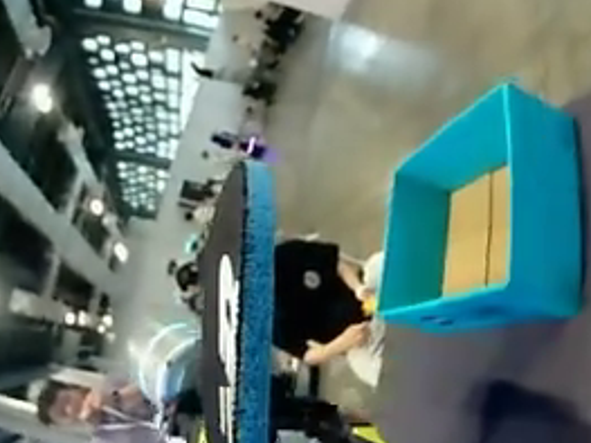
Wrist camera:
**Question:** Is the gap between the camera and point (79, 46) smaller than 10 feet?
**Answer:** No

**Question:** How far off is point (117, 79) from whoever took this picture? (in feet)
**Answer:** 25.9 feet

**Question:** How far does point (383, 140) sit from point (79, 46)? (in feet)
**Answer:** 20.4 feet

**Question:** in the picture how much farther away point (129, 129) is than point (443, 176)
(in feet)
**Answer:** 24.4 feet

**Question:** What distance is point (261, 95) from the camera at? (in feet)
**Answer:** 26.3 feet

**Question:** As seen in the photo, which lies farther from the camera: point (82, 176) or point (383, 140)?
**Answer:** Point (82, 176)

